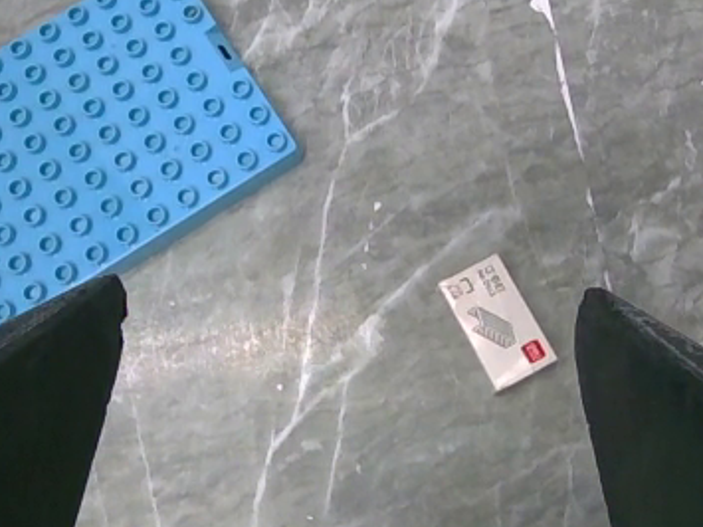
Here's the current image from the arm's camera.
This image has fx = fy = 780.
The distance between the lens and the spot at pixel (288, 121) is 382 millimetres.
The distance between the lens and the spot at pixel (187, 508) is 352 millimetres.
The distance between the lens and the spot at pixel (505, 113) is 375 millimetres.
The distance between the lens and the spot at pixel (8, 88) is 374 millimetres.
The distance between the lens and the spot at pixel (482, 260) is 346 millimetres.
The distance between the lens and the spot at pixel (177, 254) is 374 millimetres.
